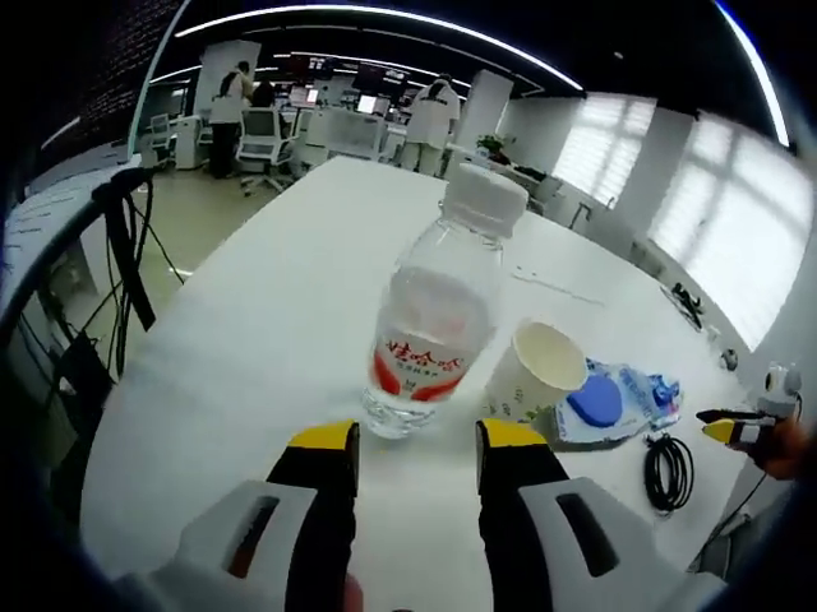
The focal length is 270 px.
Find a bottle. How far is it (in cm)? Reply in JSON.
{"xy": [441, 300], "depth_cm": 10.5}
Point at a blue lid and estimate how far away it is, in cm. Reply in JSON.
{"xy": [596, 402], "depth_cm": 24.9}
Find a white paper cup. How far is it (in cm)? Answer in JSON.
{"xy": [543, 366], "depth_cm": 21.1}
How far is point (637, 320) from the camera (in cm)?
53.5
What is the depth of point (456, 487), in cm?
16.2
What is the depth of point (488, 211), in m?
0.091
